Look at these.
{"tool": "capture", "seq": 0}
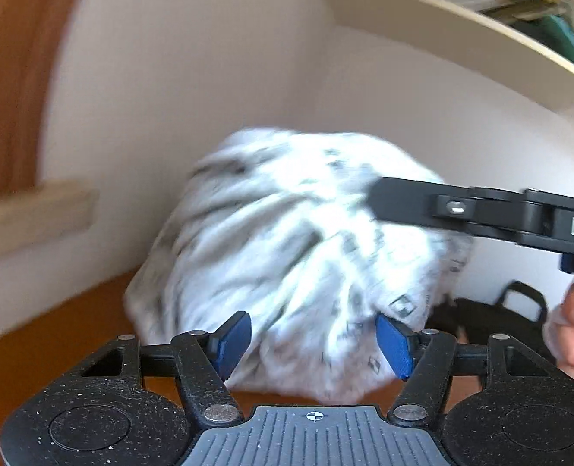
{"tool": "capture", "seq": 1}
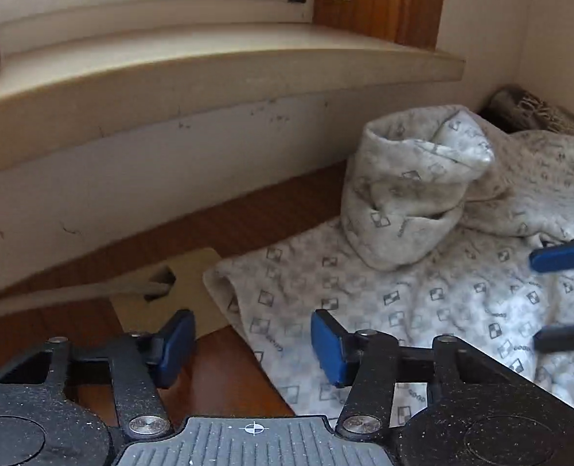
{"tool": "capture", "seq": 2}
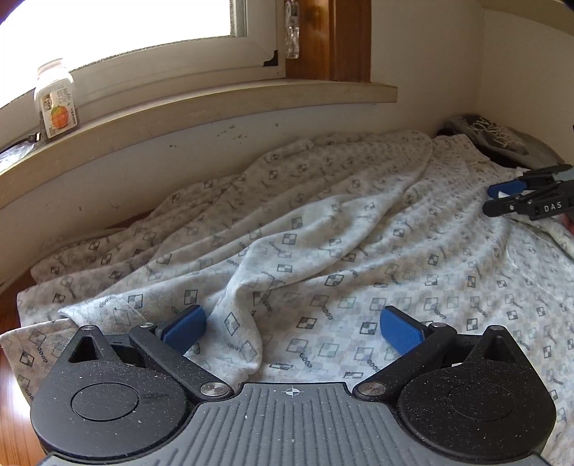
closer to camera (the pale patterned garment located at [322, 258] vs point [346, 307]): point [346, 307]
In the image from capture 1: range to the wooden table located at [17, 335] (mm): 144
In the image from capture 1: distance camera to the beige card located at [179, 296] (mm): 186
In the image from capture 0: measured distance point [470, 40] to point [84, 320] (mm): 675
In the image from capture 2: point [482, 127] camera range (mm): 483
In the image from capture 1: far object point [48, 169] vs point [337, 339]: point [48, 169]
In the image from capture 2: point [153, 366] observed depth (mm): 70
